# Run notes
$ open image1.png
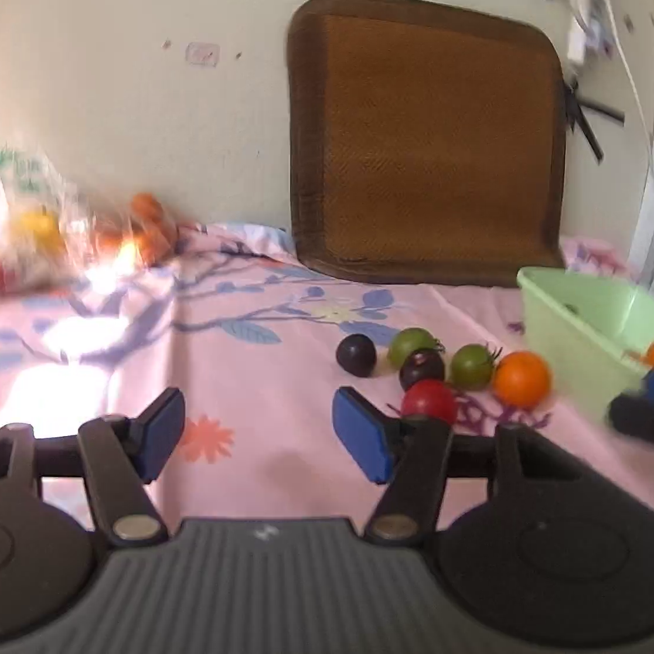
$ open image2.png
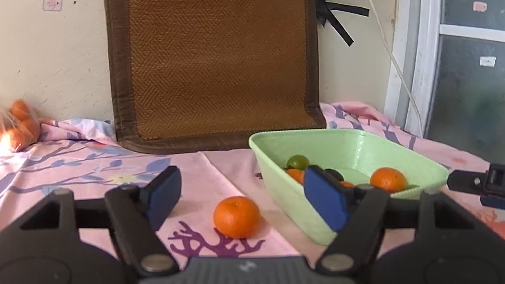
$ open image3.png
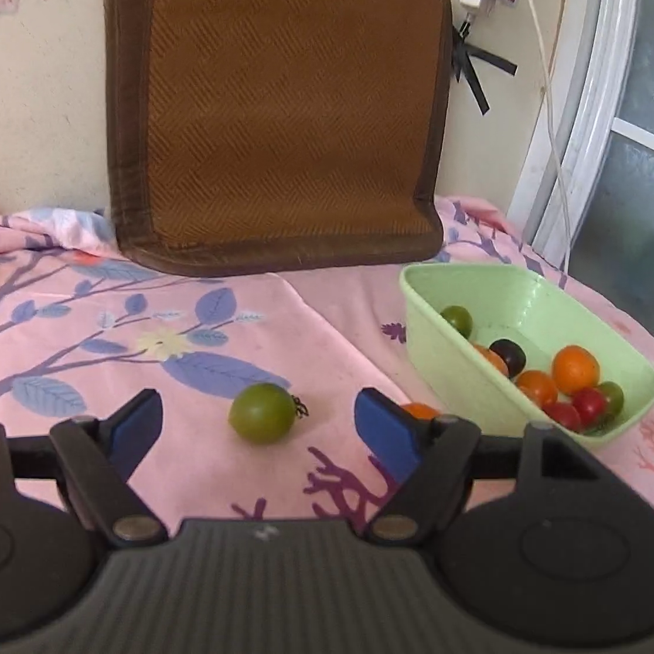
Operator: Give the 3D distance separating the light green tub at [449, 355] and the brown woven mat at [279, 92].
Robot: 277 mm.
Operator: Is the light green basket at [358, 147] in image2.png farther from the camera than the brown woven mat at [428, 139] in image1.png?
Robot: No.
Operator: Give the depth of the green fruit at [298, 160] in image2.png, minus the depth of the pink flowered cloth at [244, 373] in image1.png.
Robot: 85 mm.
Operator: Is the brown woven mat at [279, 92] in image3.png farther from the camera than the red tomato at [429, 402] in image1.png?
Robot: Yes.
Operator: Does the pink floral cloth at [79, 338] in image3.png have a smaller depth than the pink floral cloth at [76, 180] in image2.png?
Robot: Yes.
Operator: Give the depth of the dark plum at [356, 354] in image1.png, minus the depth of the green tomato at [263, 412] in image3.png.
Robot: 62 mm.
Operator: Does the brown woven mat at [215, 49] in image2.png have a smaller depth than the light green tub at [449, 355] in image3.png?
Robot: No.
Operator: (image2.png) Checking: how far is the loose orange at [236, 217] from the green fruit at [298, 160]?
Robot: 129 mm.
